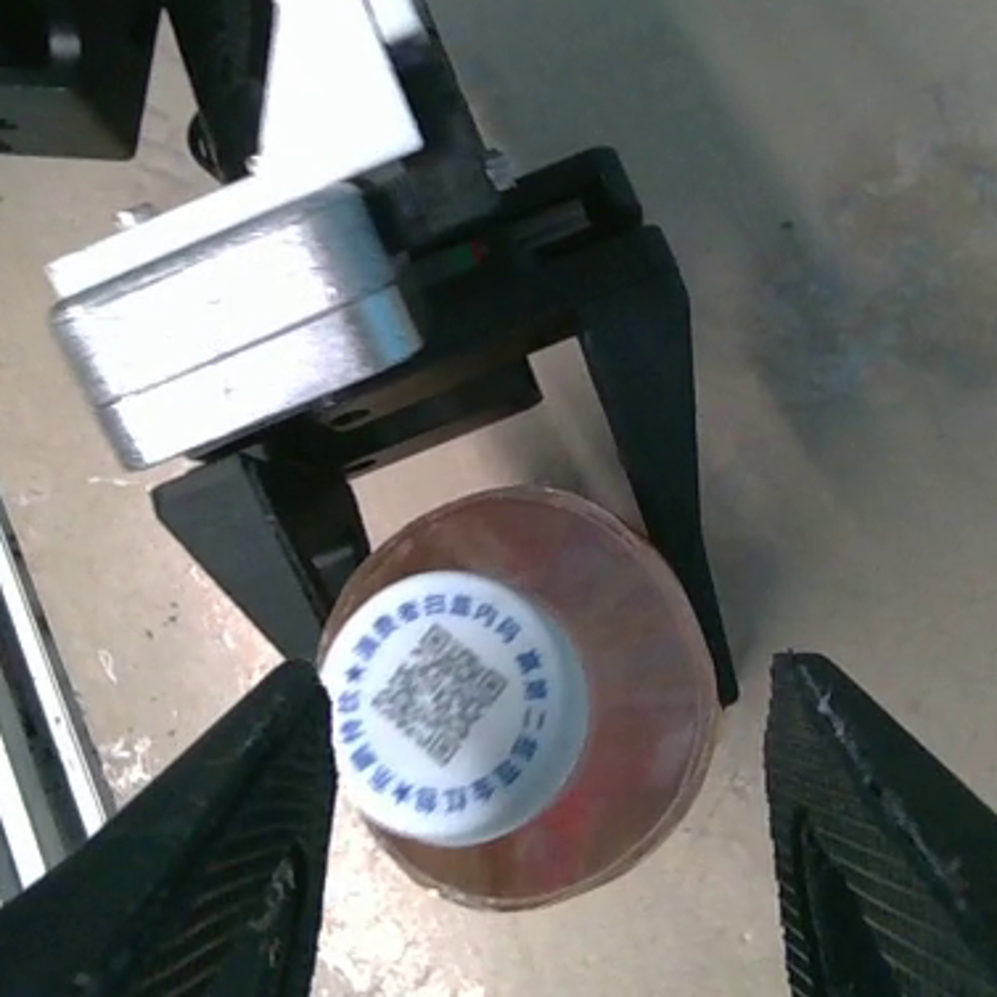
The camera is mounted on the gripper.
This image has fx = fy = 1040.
Toward the cap at (456, 707): must the bottle at (614, 628) shift left or right in the frame?
left
Would the fingertips stop short of being level with the bottle at (614, 628) if the gripper moved 3 cm the way it points?
Yes.
